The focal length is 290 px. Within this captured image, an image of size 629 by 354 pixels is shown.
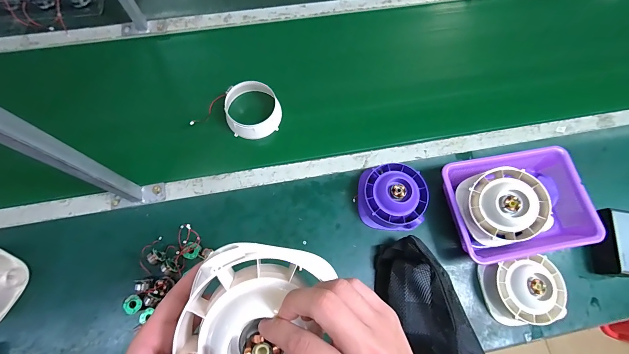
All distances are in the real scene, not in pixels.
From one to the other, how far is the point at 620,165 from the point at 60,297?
1.203 m

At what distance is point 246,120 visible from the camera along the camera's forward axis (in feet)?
2.376

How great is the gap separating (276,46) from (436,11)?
0.444 m

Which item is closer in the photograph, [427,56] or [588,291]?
[588,291]

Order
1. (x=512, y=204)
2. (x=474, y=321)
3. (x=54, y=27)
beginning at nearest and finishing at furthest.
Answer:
(x=512, y=204)
(x=474, y=321)
(x=54, y=27)

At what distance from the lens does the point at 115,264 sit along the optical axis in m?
0.585

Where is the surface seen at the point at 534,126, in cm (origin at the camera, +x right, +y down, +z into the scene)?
(52.5, -12.1, 70.0)

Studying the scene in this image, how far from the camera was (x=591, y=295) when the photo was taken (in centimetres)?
58.6

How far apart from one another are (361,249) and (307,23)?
596 millimetres

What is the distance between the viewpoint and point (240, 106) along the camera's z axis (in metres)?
0.709

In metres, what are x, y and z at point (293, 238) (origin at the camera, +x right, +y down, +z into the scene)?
(-0.044, 0.127, 0.607)

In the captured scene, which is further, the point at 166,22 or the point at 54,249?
the point at 166,22

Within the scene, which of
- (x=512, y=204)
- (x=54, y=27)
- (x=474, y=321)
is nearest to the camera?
(x=512, y=204)

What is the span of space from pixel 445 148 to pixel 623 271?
0.394 meters

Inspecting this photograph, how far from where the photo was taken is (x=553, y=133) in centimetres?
69.2

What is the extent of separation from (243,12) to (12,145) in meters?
0.599

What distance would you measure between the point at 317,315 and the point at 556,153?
26.47 inches

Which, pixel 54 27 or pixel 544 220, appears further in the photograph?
pixel 54 27

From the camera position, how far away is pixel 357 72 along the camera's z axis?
2.724 feet

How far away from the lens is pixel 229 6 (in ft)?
2.530

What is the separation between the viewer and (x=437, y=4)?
79.7cm

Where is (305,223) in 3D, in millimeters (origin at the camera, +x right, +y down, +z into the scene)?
(-19, 97, 612)

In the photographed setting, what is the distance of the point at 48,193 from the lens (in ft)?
2.525
